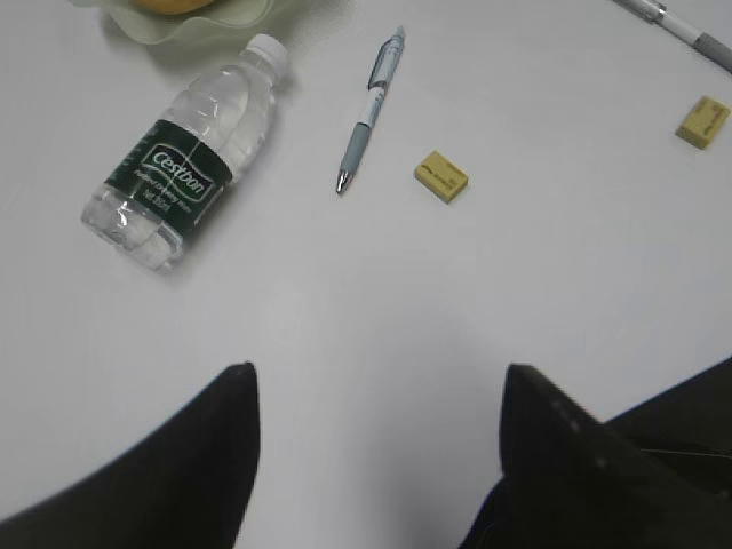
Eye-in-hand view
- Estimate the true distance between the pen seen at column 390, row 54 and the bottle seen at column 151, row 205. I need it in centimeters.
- 20.7 cm
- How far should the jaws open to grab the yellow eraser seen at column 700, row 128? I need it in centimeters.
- 2.2 cm
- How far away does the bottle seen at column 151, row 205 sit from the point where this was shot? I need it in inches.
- 13.1 in
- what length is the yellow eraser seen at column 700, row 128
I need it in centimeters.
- 3.5 cm
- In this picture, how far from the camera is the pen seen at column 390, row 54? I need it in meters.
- 0.420 m
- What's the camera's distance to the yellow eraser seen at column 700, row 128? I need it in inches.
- 15.2 in
